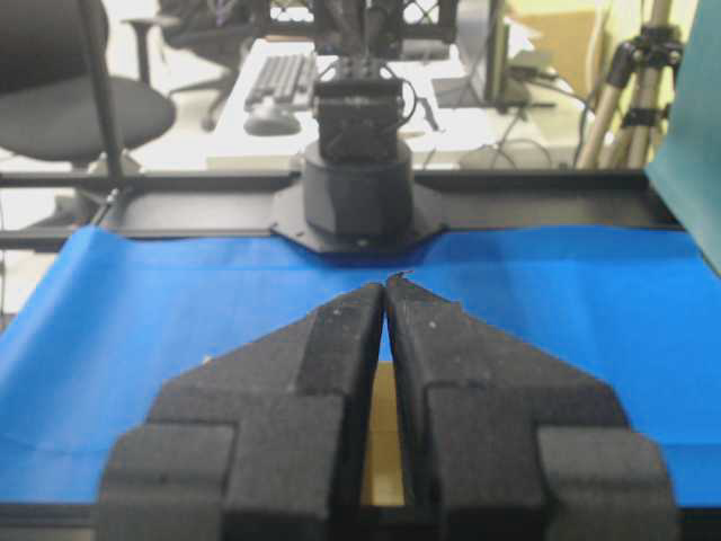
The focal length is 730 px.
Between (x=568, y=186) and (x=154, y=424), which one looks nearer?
(x=154, y=424)

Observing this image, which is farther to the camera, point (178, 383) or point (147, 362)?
point (147, 362)

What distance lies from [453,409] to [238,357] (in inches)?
1.21

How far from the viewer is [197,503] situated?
0.08 m

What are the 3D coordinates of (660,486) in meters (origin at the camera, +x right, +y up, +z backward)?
(0.033, -0.022, -0.078)

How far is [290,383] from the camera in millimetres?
93

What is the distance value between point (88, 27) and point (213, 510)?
0.71 metres

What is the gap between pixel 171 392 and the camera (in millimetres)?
88

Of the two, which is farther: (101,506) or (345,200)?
(345,200)

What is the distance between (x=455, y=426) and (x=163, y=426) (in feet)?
0.11

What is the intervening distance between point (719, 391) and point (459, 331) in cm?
40.5

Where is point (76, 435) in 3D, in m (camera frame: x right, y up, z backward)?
(-0.168, -0.093, -0.440)

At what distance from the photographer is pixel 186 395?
0.287 ft

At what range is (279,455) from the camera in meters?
0.08

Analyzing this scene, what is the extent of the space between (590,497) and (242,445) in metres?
0.04

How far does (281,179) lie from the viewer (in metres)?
0.76

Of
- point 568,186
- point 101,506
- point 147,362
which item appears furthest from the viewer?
point 568,186

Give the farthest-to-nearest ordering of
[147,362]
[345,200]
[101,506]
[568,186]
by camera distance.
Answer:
[568,186] → [345,200] → [147,362] → [101,506]

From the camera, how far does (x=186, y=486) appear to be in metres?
0.08

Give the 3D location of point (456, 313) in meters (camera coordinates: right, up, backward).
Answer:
(0.017, -0.006, -0.122)

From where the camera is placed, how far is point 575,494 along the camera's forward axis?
7.8 cm

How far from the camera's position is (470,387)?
0.302 ft
